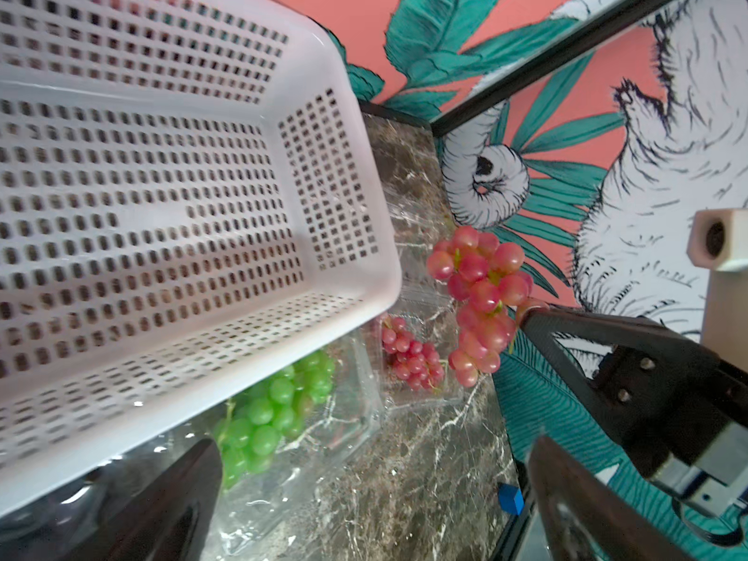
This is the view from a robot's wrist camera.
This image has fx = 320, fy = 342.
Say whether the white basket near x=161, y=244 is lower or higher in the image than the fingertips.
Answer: higher
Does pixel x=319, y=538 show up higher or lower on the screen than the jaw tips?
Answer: lower
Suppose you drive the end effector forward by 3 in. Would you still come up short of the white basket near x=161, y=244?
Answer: yes
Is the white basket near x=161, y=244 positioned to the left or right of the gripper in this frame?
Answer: left
